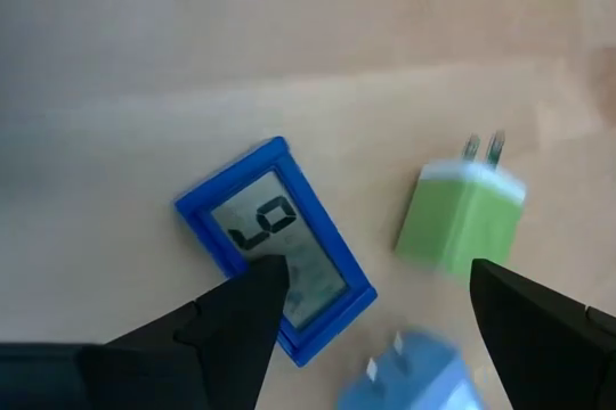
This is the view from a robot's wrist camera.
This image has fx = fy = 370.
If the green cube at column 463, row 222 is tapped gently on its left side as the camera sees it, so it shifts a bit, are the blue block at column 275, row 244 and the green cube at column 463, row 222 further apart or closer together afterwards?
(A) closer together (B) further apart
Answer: (B) further apart
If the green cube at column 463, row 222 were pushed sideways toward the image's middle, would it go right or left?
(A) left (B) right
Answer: (A) left
